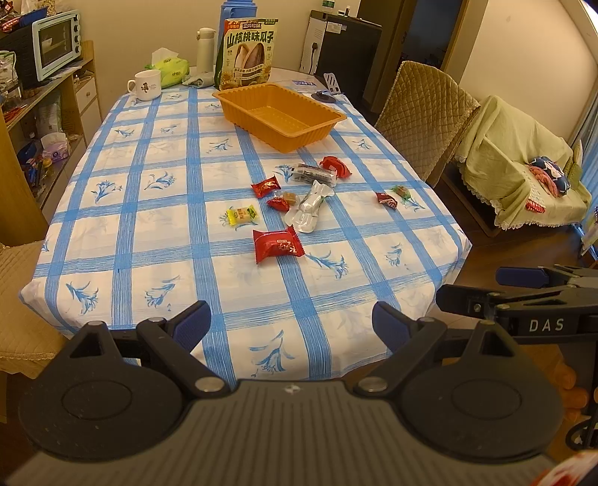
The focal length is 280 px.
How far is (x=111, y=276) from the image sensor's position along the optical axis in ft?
1.06

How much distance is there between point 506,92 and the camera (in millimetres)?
1695

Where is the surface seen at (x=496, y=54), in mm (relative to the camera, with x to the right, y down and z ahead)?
(1664, -1478, 1427)

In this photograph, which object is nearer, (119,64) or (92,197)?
(92,197)

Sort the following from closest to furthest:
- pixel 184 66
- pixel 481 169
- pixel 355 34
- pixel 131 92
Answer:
pixel 131 92, pixel 184 66, pixel 355 34, pixel 481 169

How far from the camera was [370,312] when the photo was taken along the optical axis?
359 millimetres

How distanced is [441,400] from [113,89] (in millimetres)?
1841

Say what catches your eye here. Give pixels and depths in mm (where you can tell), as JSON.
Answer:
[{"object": "empty orange tray", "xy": [279, 116], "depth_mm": 711}, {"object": "covered sofa", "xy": [520, 165]}, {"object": "silver pouch", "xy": [309, 206], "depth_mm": 449}, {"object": "big seed bag", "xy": [249, 54], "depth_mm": 739}, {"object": "large red packet", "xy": [277, 245], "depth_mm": 377}, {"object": "yellow candy", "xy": [242, 215], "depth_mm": 425}]

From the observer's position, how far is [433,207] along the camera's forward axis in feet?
1.82

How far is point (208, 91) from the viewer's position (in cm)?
78.0

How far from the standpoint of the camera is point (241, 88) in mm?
655

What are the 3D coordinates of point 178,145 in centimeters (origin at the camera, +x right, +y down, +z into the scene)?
(-24.6, -19.8, 54.8)

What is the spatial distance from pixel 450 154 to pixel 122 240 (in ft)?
3.79

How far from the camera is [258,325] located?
12.69 inches

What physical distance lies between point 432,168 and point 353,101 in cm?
60.6

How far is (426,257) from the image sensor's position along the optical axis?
0.45 m

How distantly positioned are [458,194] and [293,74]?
5.671 feet

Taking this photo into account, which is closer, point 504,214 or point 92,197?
point 92,197
